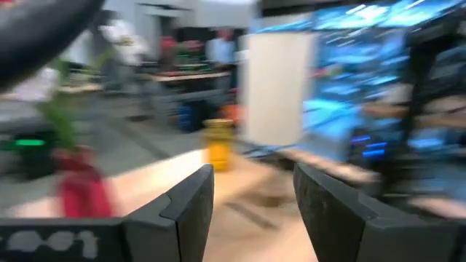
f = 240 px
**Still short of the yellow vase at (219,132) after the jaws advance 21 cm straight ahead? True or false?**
True

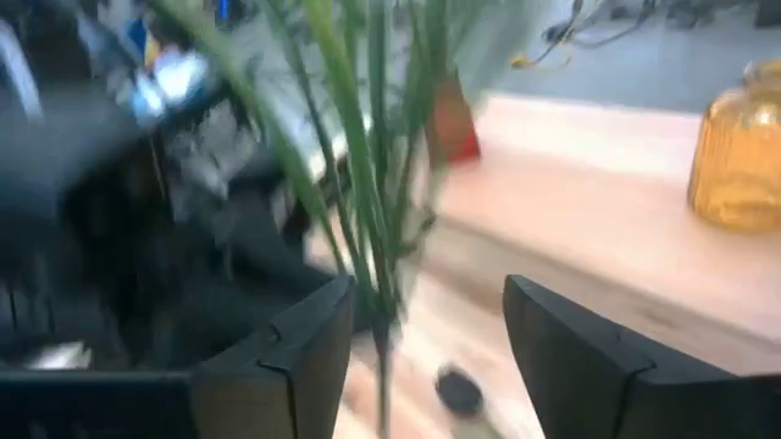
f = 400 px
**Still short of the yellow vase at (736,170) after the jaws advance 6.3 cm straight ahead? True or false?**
True

